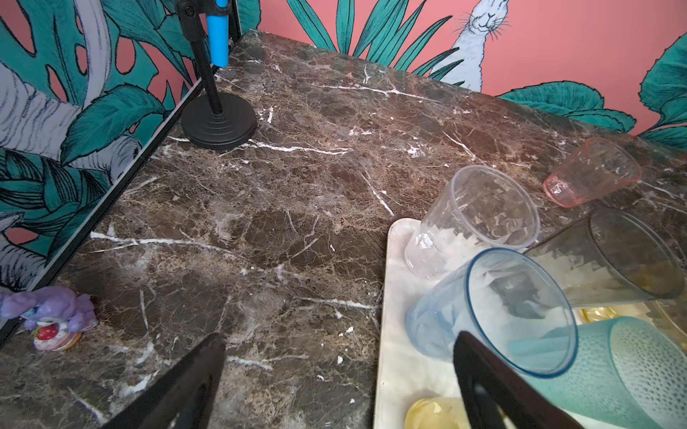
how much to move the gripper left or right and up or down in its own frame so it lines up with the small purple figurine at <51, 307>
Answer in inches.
left 9.5 in / down 3.0 in
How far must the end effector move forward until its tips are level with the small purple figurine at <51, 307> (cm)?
9.0 cm
